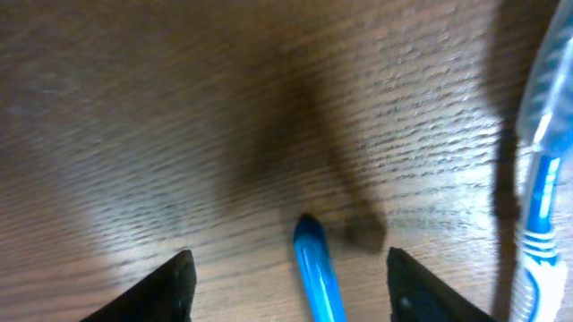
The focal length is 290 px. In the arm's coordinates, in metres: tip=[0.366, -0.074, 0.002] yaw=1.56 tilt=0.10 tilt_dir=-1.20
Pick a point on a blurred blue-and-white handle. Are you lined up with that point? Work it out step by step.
Blurred blue-and-white handle: at (537, 187)
Going straight down, the gripper lands at: (287, 237)
Gap right in the picture ≈ 0.070 m
Gap up in the picture ≈ 0.032 m
Picture right, in the arm's axes = (cos(yaw), sin(yaw)) = (cos(1.56), sin(1.56)) = (0.011, 1.000)
Picture up, in the arm's axes = (-sin(yaw), cos(yaw)) = (-1.000, 0.011)
Move = gap right × picture right + gap up × picture up = 0.070 × (0.011, 1.000) + 0.032 × (-1.000, 0.011) = (-0.031, 0.070) m
Goal = tip + move = (0.366, -0.074) + (-0.031, 0.070) = (0.335, -0.004) m
Distance to move = √((-0.031)² + 0.070²) = 0.077 m
Lined up (within 0.02 m)? 0.077 ≥ 0.02, so no
